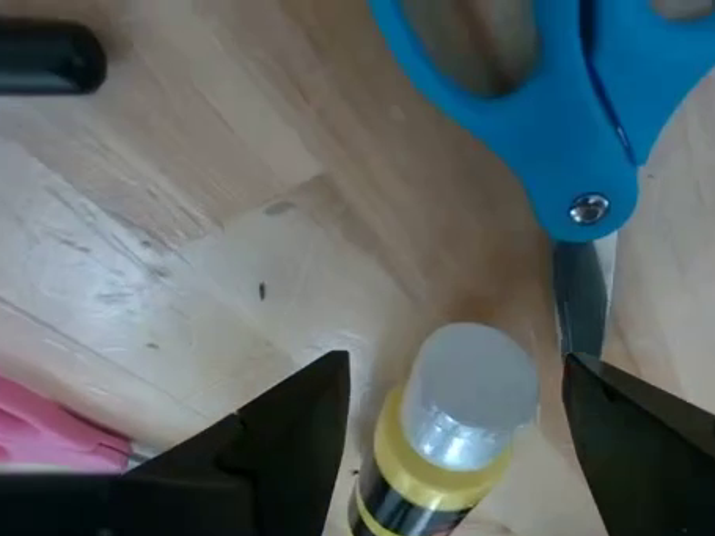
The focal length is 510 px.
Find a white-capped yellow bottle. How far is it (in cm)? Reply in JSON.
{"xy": [453, 415], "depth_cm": 10.3}
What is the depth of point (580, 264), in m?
0.101
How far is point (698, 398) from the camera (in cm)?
14.3
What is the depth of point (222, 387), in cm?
14.5
